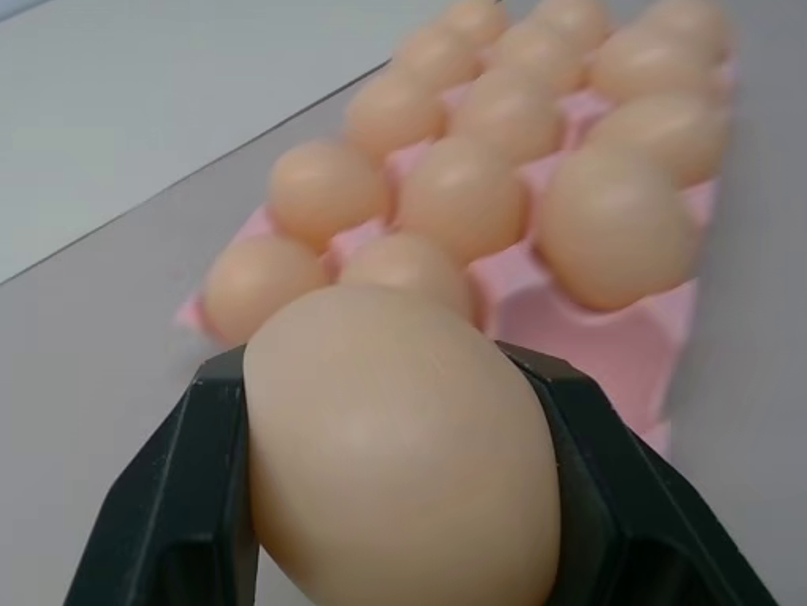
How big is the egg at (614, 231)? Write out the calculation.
Physical size ≈ 4.3 cm
Edges: (569, 157), (651, 293)
Size in the image = √((651 − 569)² + (293 − 157)²) = 159 px
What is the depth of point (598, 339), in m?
0.162
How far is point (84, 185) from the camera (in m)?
0.297
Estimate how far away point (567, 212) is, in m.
0.164
